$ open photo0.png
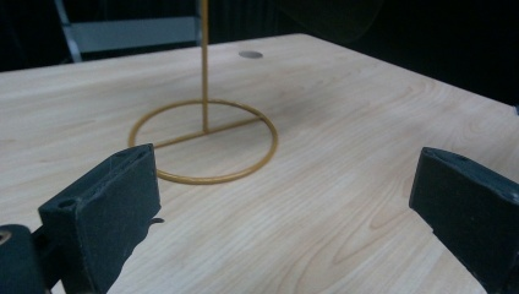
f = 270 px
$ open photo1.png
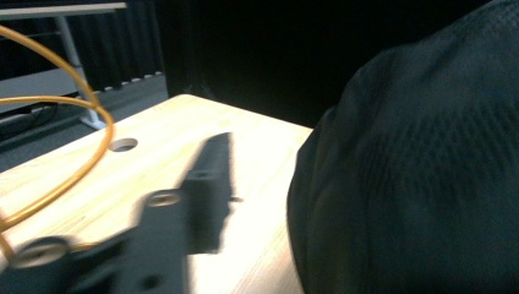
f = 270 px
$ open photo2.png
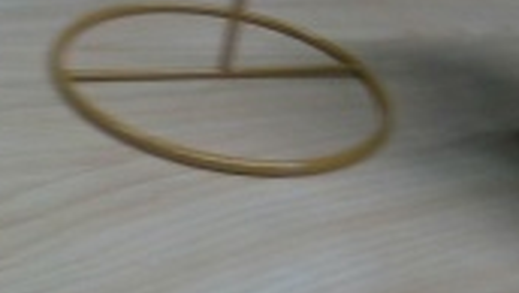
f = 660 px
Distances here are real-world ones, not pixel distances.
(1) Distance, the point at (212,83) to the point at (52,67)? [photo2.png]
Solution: 7.2 centimeters.
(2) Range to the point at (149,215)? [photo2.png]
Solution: 21.6 centimeters.
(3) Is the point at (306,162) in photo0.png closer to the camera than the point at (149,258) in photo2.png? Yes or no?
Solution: No.
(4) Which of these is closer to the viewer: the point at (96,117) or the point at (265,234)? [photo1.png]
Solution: The point at (265,234).
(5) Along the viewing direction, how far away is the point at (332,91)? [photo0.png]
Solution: 42.7 centimeters.
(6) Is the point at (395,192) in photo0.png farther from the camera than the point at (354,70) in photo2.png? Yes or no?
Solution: No.
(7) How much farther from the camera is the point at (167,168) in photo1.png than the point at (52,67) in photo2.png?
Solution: 14.2 centimeters.
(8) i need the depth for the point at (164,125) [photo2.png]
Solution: 26.7 centimeters.
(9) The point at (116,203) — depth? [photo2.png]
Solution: 21.8 centimeters.
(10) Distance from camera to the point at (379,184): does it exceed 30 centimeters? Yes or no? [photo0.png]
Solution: No.
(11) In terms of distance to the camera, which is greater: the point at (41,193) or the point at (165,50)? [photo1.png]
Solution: The point at (165,50).
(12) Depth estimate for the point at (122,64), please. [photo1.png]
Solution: 217.0 centimeters.
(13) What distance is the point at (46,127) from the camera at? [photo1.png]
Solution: 168.9 centimeters.
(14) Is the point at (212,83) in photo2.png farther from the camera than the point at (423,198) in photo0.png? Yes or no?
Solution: Yes.
